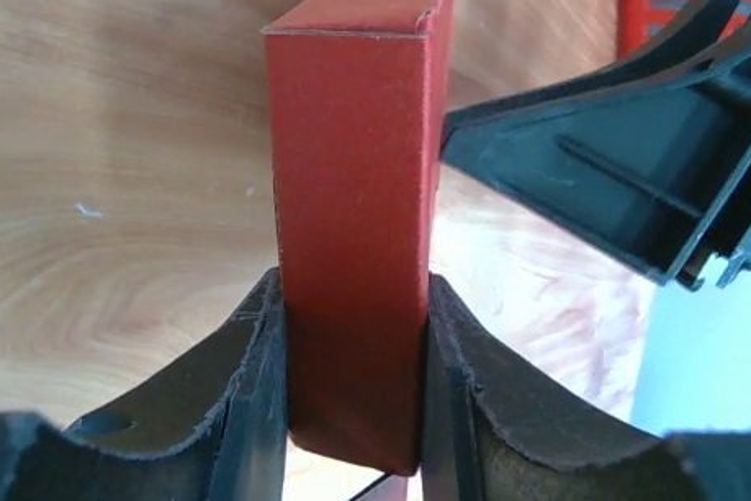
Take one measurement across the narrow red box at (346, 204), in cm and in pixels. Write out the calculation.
Real size ≈ 2.5 cm
Endpoints: (275, 199), (432, 211)
Apparent size = √((432 − 275)² + (211 − 199)²) = 157 px
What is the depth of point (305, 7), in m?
0.114
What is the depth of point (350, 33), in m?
0.099
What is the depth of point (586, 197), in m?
0.222
